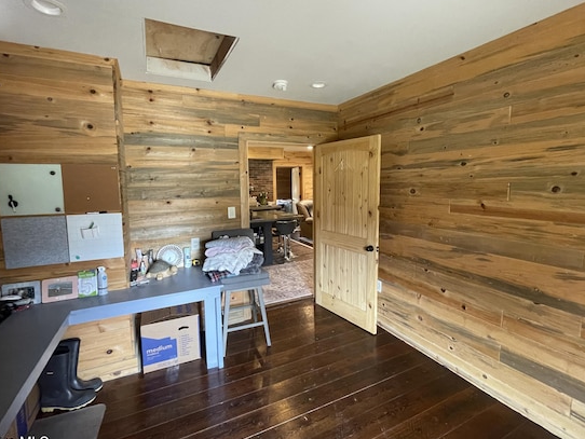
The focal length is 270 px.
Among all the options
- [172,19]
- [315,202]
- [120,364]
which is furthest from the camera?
[315,202]

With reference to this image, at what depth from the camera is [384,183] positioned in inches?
110

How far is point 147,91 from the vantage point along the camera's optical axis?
245 centimetres

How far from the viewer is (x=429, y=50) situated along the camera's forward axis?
1.98m

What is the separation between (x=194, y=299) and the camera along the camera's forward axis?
7.23 feet

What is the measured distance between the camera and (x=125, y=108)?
239cm

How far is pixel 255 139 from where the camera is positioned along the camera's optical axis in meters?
2.98

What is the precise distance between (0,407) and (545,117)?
299 cm

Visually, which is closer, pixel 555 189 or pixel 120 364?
pixel 555 189

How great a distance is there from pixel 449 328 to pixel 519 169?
4.30 ft

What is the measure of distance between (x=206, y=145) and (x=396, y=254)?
2191mm

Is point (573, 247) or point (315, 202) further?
point (315, 202)

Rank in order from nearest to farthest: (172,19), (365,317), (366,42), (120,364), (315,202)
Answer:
(172,19) → (366,42) → (120,364) → (365,317) → (315,202)

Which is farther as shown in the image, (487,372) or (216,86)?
(216,86)

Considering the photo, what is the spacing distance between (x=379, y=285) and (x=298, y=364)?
1140 millimetres

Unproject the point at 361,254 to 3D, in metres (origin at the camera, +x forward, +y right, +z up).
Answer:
(2.84, 0.69, -0.34)

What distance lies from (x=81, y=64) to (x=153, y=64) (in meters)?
0.52

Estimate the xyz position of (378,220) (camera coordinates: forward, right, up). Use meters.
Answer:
(2.65, 0.82, 0.00)

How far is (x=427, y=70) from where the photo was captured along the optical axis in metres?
2.28

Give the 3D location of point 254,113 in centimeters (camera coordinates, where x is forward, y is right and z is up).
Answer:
(293, -43, 117)

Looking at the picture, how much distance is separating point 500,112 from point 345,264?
6.18ft

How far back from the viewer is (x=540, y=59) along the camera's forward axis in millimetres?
1646

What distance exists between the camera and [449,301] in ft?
7.41
